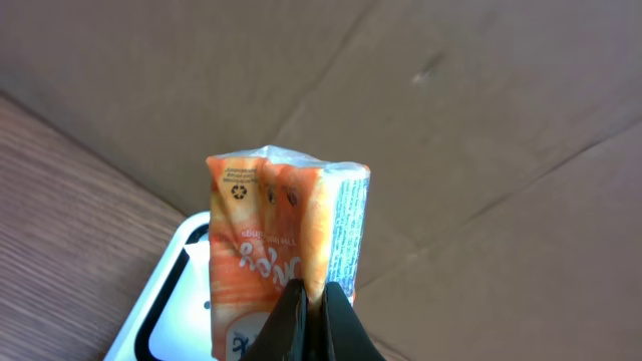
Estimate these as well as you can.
the spot at pixel [518, 39] camera range (m) = 0.162
distance between the spot at pixel [60, 264] and the spot at pixel [167, 140] (m) = 0.112
range to the spot at pixel [118, 289] (m) = 0.229
viewer distance to the spot at pixel [505, 89] (m) = 0.176
direct distance the spot at pixel [505, 89]–the spot at pixel [518, 39] (m) = 0.026
direct distance the spot at pixel [118, 289]–the spot at pixel [582, 331] (m) = 0.360
